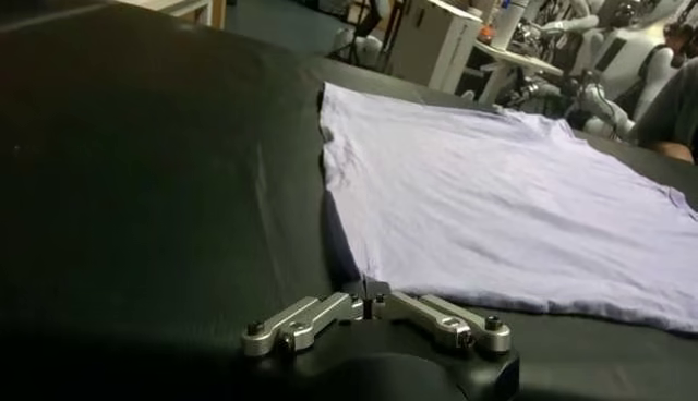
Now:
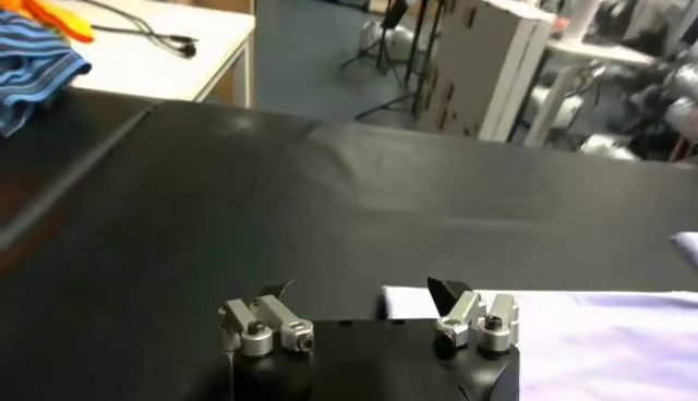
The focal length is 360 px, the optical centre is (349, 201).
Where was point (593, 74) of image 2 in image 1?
[529, 89]
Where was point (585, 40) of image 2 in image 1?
[509, 49]
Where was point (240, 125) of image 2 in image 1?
[182, 27]
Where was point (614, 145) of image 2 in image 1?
hidden
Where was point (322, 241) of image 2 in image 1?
[227, 88]
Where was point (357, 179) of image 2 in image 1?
[268, 70]
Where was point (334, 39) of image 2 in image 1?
[308, 40]
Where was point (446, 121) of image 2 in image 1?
hidden
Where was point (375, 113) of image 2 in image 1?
hidden
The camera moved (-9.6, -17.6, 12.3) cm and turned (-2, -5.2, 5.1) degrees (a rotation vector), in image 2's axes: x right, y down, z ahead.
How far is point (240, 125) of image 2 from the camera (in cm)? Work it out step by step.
Same point in image 1: (182, 27)
Lens distortion: small
Corrected for the turn = (182, 27) rotated by (2, 5.2, -5.1) degrees = (203, 32)
Disparity in y = 32 − 125 = -93 px
Pixels from centre = 32 − 201 = -169 px
Depth = (focal length × move down − pixels from centre × move ahead) ÷ disparity = (360 × (-17.6) − (-169) × 12.3) ÷ (-93) = (-6336 − (-2078.7)) ÷ (-93) = -4257.3 ÷ (-93) = 45.8 cm
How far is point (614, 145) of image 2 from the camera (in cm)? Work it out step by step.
Same point in image 1: hidden, so can't triangulate
Estimated depth ≈ 197.7 cm
